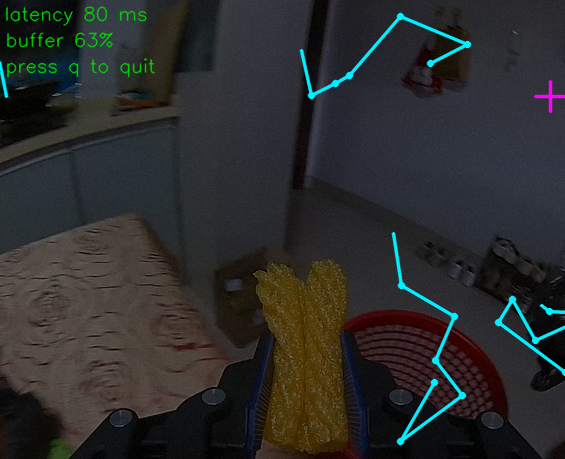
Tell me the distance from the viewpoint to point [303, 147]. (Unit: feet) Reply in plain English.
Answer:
The z-distance from the camera to point [303, 147] is 7.6 feet.
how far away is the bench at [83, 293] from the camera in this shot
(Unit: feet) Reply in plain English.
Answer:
The camera sees the bench at [83, 293] at a depth of 1.0 feet.
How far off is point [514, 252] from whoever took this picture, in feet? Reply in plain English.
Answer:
Looking through the camera, point [514, 252] is about 4.3 feet away.
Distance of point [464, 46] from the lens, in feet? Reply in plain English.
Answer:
The distance from the camera to point [464, 46] is 4.1 feet.
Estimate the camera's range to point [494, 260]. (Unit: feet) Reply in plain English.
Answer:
In camera coordinates, point [494, 260] has a depth of 4.5 feet.
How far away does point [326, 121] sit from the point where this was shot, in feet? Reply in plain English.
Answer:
Looking through the camera, point [326, 121] is about 7.3 feet away.
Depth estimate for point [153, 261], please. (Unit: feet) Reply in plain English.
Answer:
The estimated depth of point [153, 261] from the camera is 1.2 feet.
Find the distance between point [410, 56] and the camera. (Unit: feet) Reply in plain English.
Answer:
Point [410, 56] is at a depth of 5.2 feet.
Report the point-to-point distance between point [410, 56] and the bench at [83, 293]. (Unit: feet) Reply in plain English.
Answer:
Going straight from point [410, 56] to the bench at [83, 293] covers 6.6 feet.
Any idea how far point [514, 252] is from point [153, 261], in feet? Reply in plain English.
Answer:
In the real scene, point [514, 252] and point [153, 261] are separated by 5.6 feet, point to point.
